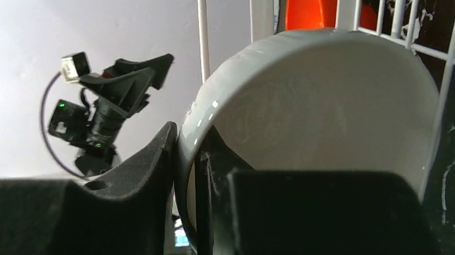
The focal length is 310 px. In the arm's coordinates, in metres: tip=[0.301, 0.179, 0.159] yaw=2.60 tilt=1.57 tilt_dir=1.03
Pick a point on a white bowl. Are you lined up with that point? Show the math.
White bowl: pixel (325, 99)
Where the gripper would land if lowered vertically: (385, 117)
Gap right in the picture ≈ -0.001 m
Gap up in the picture ≈ -0.011 m (measured in the arm's xy plane; from this camera angle, the point appears above the landing spot)
Picture right, in the arm's axes = (cos(yaw), sin(yaw)) = (cos(2.60), sin(2.60)) = (-0.857, 0.516)
Picture up, in the arm's axes = (-sin(yaw), cos(yaw)) = (-0.516, -0.857)
Move = gap right * picture right + gap up * picture up = -0.001 * (-0.857, 0.516) + (-0.011) * (-0.516, -0.857) = (0.007, 0.009) m
Target = tip + move = (0.301, 0.179) + (0.007, 0.009) = (0.308, 0.188) m
Length of the move = sqrt(0.007^2 + 0.009^2) = 0.011 m
Lined up (within 0.02 m)? 0.011 < 0.02, so yes
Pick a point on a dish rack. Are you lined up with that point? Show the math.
Dish rack: pixel (259, 6)
Where the gripper would land if lowered vertically: (385, 117)
Gap right in the picture ≈ -0.018 m
Gap up in the picture ≈ -0.067 m (measured in the arm's xy plane; from this camera angle, the point appears above the landing spot)
Picture right, in the arm's axes = (cos(yaw), sin(yaw)) = (cos(2.60), sin(2.60)) = (-0.857, 0.516)
Picture up, in the arm's axes = (-sin(yaw), cos(yaw)) = (-0.516, -0.857)
Move = gap right * picture right + gap up * picture up = -0.018 * (-0.857, 0.516) + (-0.067) * (-0.516, -0.857) = (0.050, 0.048) m
Target = tip + move = (0.301, 0.179) + (0.050, 0.048) = (0.351, 0.227) m
Length of the move = sqrt(0.050^2 + 0.048^2) = 0.069 m
Lined up (within 0.02 m)? 0.069 >= 0.02, so no
